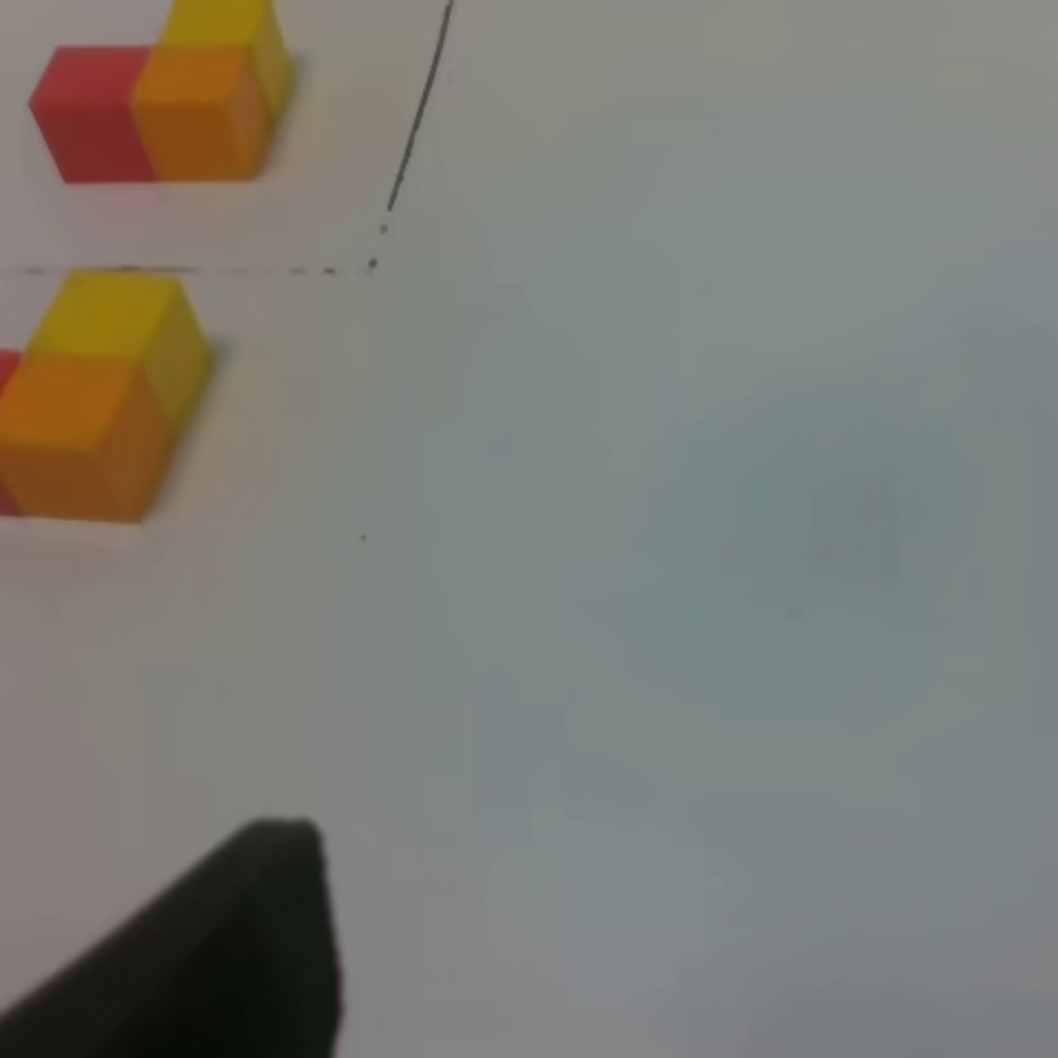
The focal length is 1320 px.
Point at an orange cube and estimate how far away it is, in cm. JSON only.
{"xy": [91, 430], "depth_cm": 43.0}
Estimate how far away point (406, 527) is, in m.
0.456
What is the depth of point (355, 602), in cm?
43.7
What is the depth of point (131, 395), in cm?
44.2
